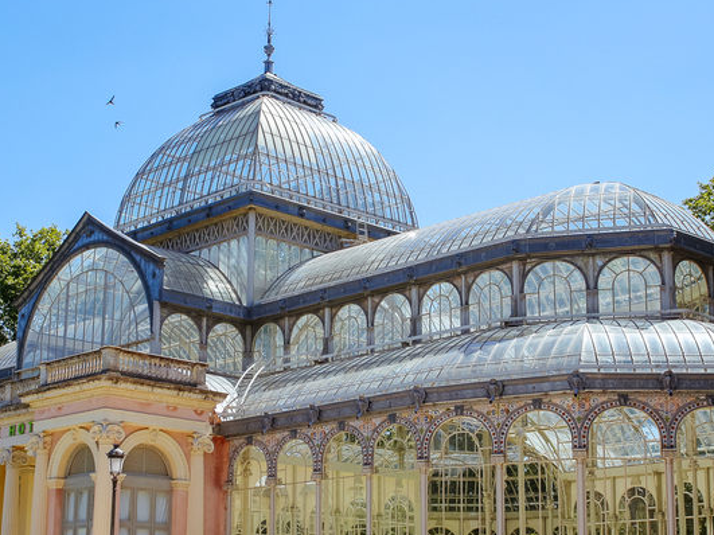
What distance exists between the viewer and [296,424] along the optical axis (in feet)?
110

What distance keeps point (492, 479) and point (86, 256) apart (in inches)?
663

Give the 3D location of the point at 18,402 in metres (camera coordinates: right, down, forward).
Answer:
(-10.57, 4.21, 36.91)

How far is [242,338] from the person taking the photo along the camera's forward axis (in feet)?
137

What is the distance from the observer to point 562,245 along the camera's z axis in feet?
111

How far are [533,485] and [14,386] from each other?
16.8 m

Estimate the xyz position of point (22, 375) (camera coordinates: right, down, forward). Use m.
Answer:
(-11.24, 3.63, 39.78)

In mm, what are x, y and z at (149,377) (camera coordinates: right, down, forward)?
(-5811, 3072, 33375)

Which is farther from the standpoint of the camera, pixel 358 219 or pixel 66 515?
pixel 358 219

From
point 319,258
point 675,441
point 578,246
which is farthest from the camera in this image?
point 319,258

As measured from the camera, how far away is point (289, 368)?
3932 centimetres

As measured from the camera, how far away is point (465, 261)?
117 feet

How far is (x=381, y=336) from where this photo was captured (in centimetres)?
3775

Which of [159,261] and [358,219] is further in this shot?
[358,219]

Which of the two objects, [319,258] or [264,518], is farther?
[319,258]

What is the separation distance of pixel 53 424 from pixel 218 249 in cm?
1220

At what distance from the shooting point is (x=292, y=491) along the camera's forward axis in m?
33.9

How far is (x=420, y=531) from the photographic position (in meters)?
30.3

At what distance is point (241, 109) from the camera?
49.2m

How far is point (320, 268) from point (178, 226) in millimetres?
6733

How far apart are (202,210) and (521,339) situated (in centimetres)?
1696

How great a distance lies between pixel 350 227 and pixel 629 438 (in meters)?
16.6

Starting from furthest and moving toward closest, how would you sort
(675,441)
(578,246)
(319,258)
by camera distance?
1. (319,258)
2. (578,246)
3. (675,441)
